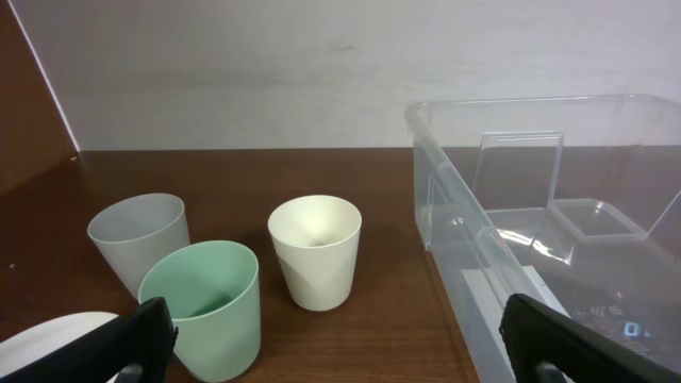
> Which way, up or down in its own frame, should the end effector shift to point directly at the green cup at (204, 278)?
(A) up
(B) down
B
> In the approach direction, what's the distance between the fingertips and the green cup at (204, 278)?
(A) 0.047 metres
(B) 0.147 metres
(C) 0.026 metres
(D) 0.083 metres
B
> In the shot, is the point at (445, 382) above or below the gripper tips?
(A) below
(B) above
A
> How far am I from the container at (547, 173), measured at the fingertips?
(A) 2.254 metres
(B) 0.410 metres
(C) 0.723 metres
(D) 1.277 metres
B
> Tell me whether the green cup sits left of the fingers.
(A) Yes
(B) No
A
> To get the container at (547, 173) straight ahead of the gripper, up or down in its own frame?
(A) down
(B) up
A
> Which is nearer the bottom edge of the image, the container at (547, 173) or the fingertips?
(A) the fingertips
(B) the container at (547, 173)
A
